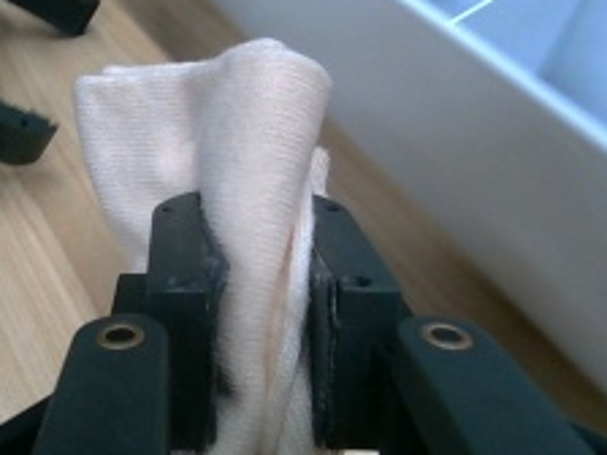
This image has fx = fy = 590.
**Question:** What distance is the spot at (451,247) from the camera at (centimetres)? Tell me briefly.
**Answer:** Measured from the camera, the spot at (451,247) is 18.7 centimetres away.

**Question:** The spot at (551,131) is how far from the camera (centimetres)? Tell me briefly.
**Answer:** Along the camera's viewing axis, the spot at (551,131) is 11.5 centimetres out.

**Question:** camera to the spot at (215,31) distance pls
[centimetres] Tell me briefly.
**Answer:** The distance from the camera to the spot at (215,31) is 24.0 centimetres.

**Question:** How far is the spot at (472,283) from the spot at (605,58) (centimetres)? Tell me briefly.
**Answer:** The straight-line distance between the spot at (472,283) and the spot at (605,58) is 8.0 centimetres.

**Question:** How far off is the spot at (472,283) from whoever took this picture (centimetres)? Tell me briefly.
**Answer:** In camera coordinates, the spot at (472,283) has a depth of 18.1 centimetres.

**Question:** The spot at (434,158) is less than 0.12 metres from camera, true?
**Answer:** no

